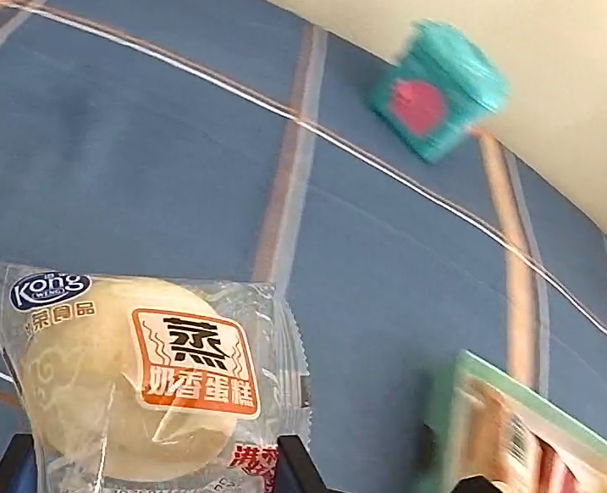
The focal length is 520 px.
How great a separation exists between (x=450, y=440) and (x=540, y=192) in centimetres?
36.7

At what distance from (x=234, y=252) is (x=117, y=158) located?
0.256 ft

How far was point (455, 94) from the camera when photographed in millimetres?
370

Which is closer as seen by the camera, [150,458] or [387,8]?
[150,458]

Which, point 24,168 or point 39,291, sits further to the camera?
point 24,168

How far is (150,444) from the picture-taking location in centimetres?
9.3

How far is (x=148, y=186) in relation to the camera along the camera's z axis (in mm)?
258

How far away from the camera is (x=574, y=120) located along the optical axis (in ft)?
1.755

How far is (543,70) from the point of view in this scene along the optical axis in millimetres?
500

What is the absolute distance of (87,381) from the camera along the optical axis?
0.093 meters

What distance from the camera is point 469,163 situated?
45.8 cm

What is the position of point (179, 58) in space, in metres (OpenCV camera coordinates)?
(-0.075, -0.126, 0.323)

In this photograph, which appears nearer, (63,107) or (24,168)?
(24,168)

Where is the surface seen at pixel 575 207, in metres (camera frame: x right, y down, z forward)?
(0.339, -0.057, 0.579)

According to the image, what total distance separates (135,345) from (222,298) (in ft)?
0.104

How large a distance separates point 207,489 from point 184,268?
0.157 meters

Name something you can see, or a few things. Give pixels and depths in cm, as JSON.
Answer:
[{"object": "steamed cake packet", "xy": [146, 385], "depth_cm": 9.5}]

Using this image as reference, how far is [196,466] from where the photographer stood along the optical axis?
0.317ft
